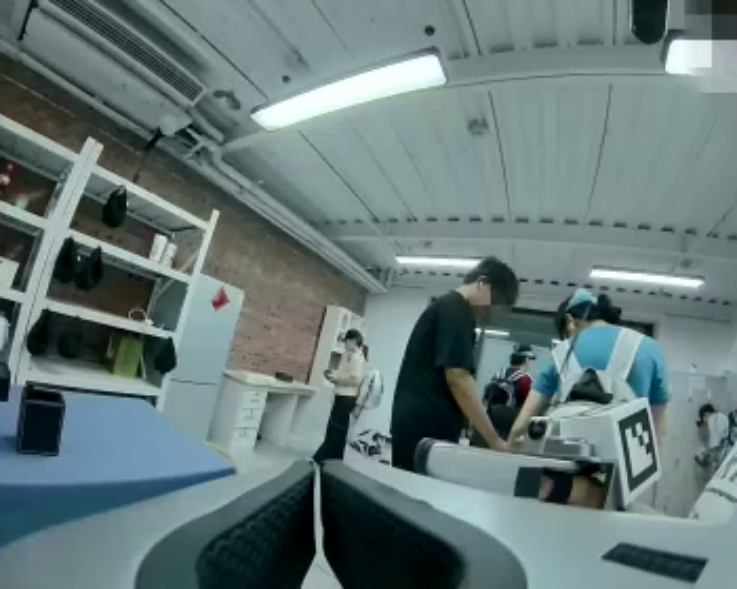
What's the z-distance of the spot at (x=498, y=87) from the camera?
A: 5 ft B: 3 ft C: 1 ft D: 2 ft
A: 5 ft
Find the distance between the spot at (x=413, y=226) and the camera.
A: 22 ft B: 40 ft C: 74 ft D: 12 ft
D: 12 ft
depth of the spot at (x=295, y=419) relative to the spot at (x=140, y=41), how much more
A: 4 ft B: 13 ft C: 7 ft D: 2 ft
C: 7 ft
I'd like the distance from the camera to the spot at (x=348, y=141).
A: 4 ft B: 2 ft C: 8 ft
C: 8 ft
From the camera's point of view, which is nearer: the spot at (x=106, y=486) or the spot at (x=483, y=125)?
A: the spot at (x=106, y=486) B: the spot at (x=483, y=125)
A: the spot at (x=106, y=486)
